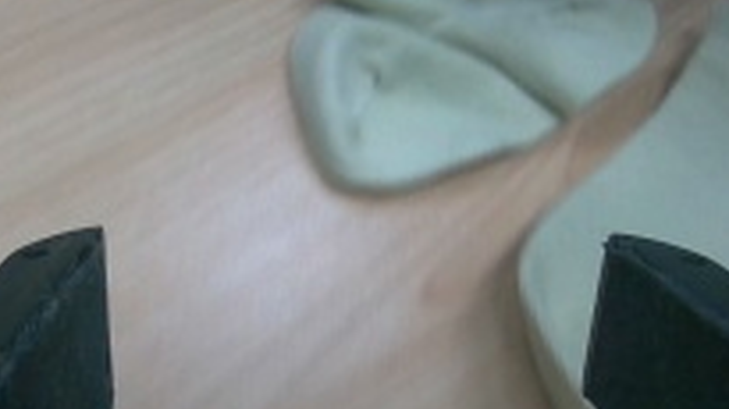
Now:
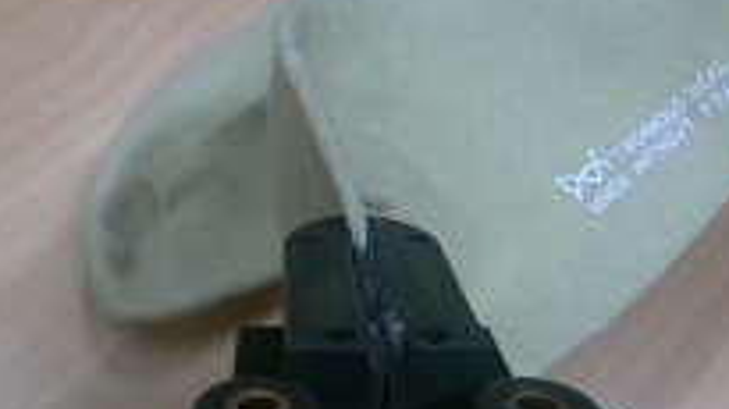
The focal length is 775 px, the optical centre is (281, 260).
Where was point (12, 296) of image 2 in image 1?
[161, 133]
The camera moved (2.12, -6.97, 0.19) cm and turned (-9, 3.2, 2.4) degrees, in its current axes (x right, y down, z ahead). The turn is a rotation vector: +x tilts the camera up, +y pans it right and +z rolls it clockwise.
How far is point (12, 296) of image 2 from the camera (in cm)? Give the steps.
Same point in image 1: (161, 133)
Lens distortion: small
With the camera's turn undone = (161, 133) rotated by (9, -3.2, -2.4) degrees = (102, 8)
Shift in y = 8 - 296 = -288 px
Pixels from centre = 8 - 260 = -252 px
Depth = (focal length * move down - pixels from centre * move ahead) / shift = (775 * (-6.97) - (-252) * 0.19) / (-288) = (-5401.75 - (-47.88)) / (-288) = -5353.87 / (-288) = 18.6 cm
